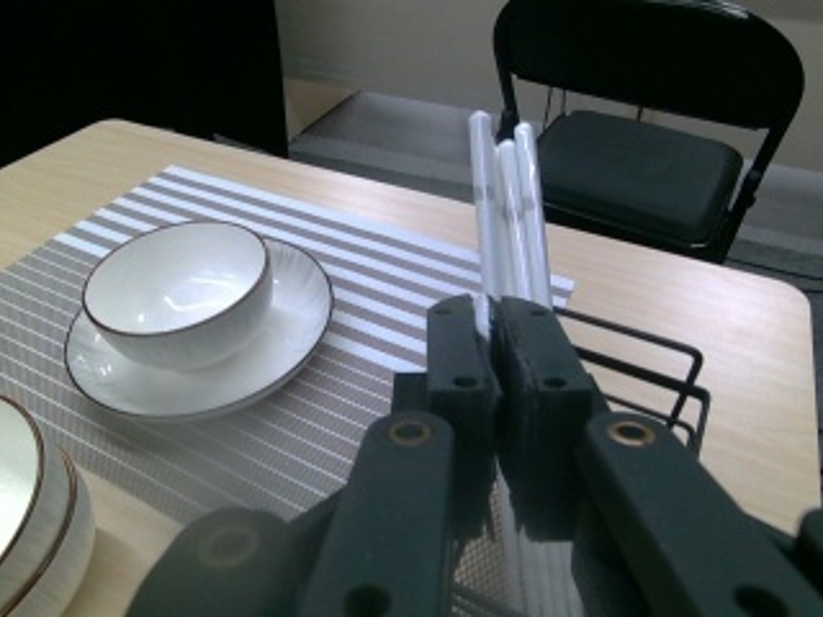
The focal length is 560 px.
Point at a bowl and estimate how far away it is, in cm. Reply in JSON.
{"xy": [178, 291], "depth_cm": 39.2}
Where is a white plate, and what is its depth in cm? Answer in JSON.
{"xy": [140, 392], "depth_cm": 36.9}
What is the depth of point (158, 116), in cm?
174.6
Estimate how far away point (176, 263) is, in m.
0.397
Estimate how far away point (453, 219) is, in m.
0.532
